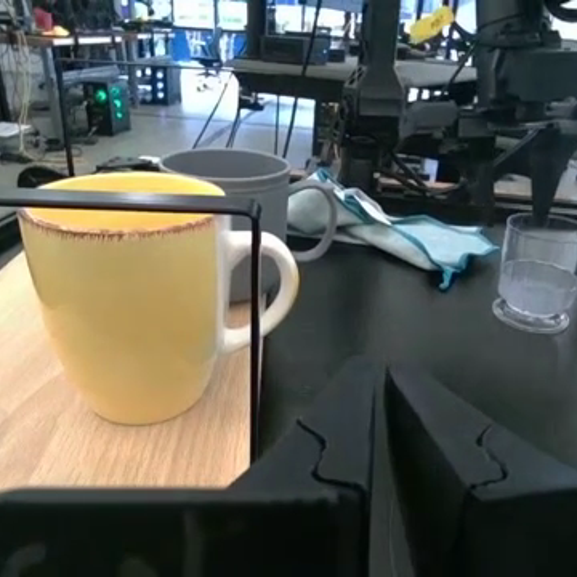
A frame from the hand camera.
Only counting the approach direction, the handle at (236, 238) is forward of the fingertip plane by 5.6 inches.
Measured sideways from the fingers, the position of the handle at (236, 238) is 2.2 inches to the left.
Relative to the end effector, the mug at (129, 270) falls on the left.
